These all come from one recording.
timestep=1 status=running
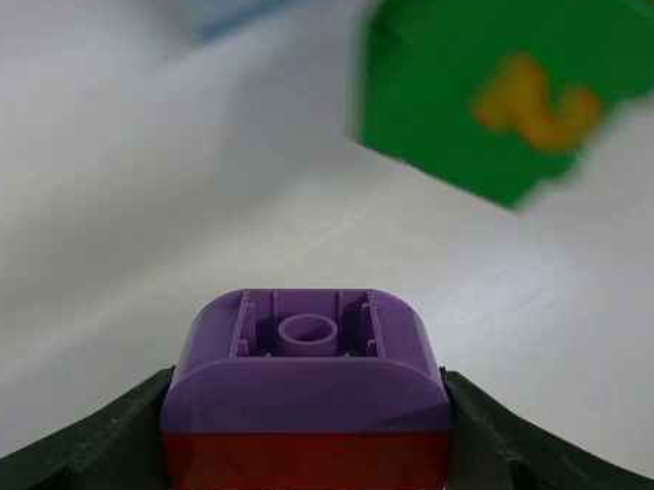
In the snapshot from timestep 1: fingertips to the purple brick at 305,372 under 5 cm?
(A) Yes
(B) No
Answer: (A) Yes
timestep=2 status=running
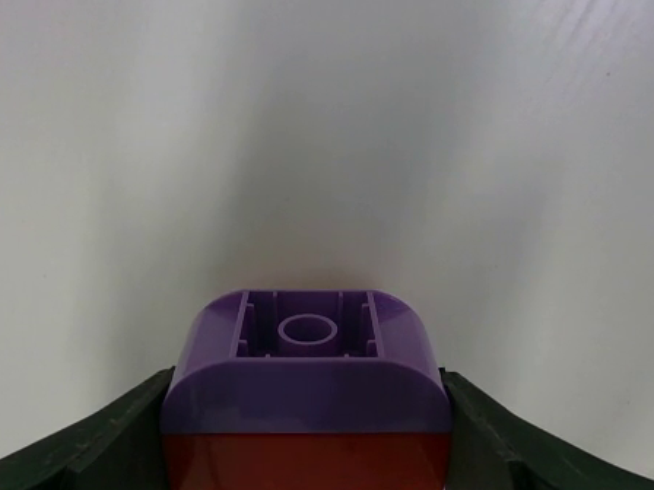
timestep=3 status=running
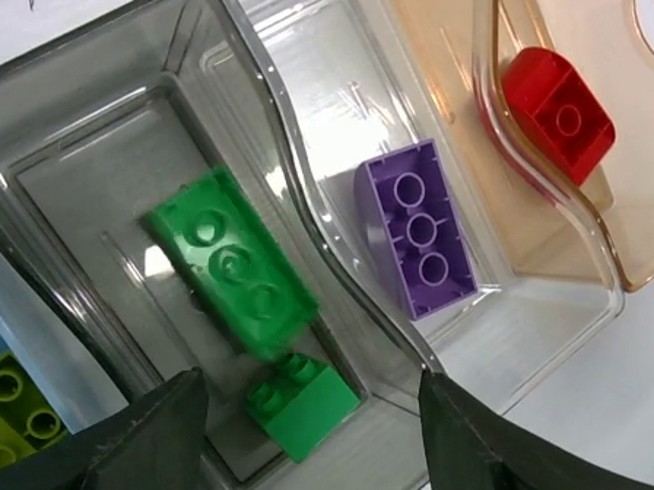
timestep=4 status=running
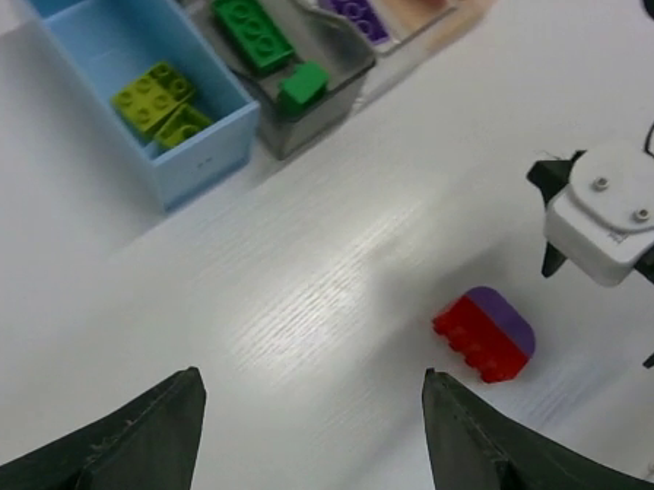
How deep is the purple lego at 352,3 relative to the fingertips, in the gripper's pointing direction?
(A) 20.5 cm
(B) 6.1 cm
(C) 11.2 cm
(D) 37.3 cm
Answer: (D) 37.3 cm
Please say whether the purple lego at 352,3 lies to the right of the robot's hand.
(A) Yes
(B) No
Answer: (A) Yes
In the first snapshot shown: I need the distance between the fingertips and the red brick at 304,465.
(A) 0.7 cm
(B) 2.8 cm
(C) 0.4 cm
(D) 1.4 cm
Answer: (B) 2.8 cm
